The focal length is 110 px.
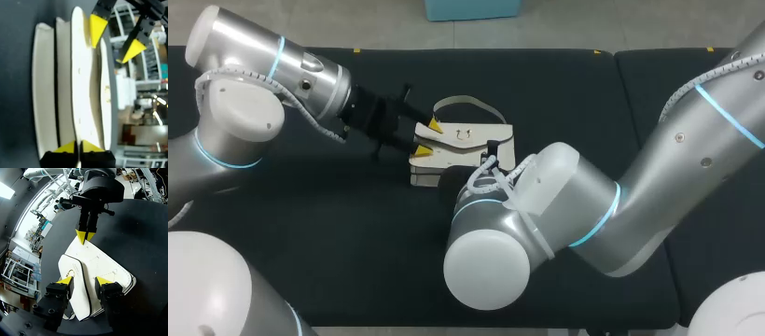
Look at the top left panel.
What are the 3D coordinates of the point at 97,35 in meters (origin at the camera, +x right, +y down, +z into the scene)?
(0.016, -0.058, 0.124)

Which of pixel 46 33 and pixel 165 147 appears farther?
pixel 165 147

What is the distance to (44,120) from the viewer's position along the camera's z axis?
0.400ft

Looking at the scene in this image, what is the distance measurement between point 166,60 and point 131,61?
6.180 ft

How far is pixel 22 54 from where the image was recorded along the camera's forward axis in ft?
0.354

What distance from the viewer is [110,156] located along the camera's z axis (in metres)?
0.069

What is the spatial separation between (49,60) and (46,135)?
0.094 m

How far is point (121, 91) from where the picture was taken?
1.689 metres

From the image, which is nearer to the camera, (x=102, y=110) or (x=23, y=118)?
(x=23, y=118)

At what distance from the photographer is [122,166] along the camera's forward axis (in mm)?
2769

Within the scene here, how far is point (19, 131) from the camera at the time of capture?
3.68 inches

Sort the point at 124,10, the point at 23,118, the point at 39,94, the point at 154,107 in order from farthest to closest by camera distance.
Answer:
the point at 154,107
the point at 124,10
the point at 39,94
the point at 23,118

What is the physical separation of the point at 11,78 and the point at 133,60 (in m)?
3.071

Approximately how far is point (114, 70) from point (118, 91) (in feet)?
4.208

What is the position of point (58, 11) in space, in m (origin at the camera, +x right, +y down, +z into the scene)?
(-0.044, -0.133, 0.171)

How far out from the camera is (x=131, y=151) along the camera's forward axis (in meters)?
2.634

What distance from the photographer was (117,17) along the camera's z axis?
2817 mm

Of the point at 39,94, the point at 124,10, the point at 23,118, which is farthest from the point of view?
the point at 124,10

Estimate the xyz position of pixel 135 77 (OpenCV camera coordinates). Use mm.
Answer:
(1362, -203, 2757)

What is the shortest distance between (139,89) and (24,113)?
12.194 feet

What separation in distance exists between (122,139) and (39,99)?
520.1 centimetres

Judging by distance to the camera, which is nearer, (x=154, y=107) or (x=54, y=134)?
(x=54, y=134)

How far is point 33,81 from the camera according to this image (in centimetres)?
11.9
